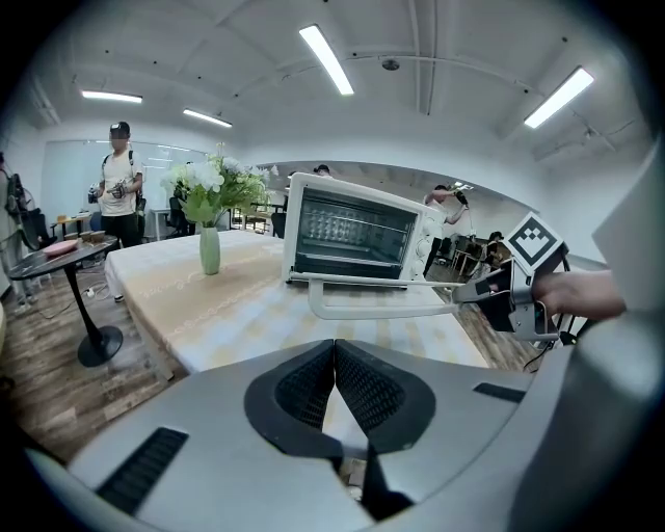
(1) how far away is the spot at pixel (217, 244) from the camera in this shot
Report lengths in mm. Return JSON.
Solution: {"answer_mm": 377}
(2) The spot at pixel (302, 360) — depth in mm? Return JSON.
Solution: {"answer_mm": 79}
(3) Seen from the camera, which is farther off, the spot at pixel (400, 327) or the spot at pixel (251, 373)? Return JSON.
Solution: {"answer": "spot at pixel (400, 327)"}
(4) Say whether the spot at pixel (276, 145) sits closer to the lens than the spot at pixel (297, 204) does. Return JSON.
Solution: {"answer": false}
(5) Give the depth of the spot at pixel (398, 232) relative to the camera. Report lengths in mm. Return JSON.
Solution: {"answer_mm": 421}
